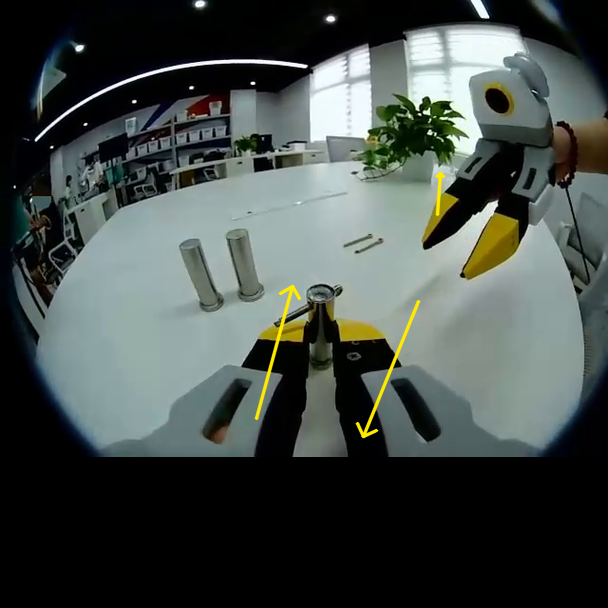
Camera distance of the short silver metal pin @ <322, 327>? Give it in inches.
3.7 inches
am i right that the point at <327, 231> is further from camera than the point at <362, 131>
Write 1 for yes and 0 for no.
0
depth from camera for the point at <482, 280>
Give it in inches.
6.8 inches
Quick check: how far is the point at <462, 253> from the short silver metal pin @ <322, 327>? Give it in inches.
9.6 inches
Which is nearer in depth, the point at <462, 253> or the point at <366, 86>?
the point at <462, 253>
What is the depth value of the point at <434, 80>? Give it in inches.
65.7 inches
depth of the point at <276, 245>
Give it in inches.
10.5 inches
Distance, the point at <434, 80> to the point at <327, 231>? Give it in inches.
108.4 inches
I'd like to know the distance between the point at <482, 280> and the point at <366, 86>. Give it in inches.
136.6 inches
